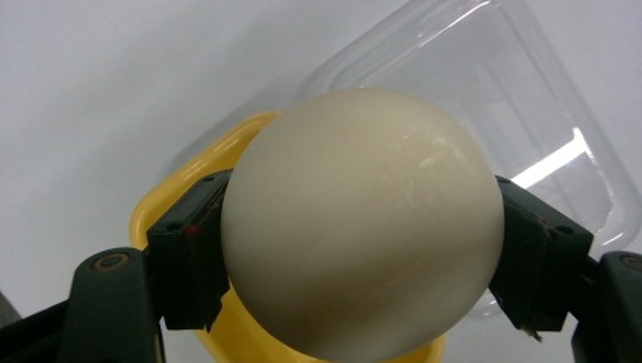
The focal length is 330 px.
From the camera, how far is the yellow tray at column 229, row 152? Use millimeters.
140 millimeters
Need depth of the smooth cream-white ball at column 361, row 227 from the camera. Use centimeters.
7.1 centimeters
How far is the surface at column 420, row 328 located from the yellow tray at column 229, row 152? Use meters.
0.101 meters
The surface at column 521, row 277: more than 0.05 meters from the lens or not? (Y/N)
Y
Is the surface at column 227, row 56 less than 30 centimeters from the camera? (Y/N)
Y
